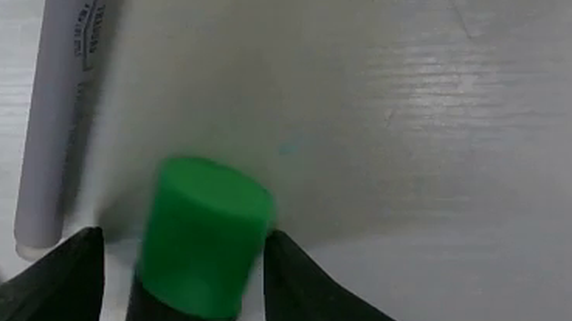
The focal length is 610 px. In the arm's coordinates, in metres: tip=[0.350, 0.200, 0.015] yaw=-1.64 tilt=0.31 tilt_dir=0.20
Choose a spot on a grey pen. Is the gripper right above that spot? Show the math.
Grey pen: pixel (70, 78)
Going straight down, the gripper lands at: (182, 244)
Error right in the picture ≈ -0.020 m
Error up in the picture ≈ 0.047 m
Picture right, in the arm's axes = (cos(yaw), sin(yaw)) = (cos(-1.64), sin(-1.64)) = (-0.069, -0.998)
Picture up, in the arm's axes = (-sin(yaw), cos(yaw)) = (0.998, -0.069)
Move = error right × picture right + error up × picture up = -0.020 × (-0.069, -0.998) + 0.047 × (0.998, -0.069) = (0.048, 0.017) m
Target = tip + move = (0.350, 0.200) + (0.048, 0.017) = (0.398, 0.217) m
Length of the move = √(0.048² + 0.017²) = 0.051 m
Lined up (within 0.02 m)? 0.051 ≥ 0.02, so no
